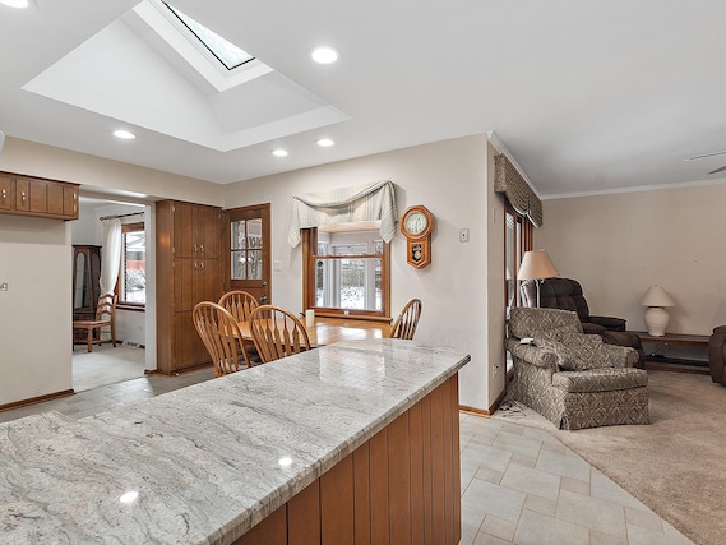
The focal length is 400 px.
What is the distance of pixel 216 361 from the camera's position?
2644 mm

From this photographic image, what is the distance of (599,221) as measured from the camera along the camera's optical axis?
18.7ft

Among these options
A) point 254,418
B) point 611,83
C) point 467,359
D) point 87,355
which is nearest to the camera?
point 254,418

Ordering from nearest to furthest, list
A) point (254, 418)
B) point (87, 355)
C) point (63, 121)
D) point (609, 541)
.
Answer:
point (254, 418), point (609, 541), point (63, 121), point (87, 355)

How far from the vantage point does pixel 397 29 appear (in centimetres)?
194

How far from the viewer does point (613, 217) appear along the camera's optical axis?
5.61 m

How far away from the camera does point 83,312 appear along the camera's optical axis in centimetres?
670

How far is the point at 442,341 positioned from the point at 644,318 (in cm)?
340

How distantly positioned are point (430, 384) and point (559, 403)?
240cm

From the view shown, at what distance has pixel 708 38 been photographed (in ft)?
6.64

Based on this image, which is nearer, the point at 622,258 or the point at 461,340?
the point at 461,340

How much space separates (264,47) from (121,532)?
2198 mm

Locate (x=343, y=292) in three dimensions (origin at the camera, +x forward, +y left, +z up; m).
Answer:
(4.23, 0.20, -0.22)

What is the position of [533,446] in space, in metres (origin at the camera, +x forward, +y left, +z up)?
(2.81, -1.21, -1.23)

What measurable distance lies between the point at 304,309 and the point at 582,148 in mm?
3240

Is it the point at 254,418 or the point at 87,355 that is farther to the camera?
the point at 87,355

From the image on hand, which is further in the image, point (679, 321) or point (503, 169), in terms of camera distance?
point (679, 321)

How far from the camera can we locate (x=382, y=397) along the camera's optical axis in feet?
3.54

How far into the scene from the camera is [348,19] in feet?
6.11

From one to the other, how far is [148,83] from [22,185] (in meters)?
1.50

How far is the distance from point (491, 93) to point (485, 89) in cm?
8

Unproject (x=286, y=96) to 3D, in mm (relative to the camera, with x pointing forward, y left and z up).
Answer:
(3216, 614, 1420)

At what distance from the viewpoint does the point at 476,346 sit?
3.40 m
